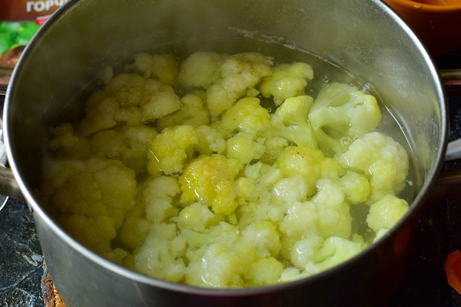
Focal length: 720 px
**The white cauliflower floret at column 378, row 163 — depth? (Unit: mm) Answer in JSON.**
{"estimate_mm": 410}

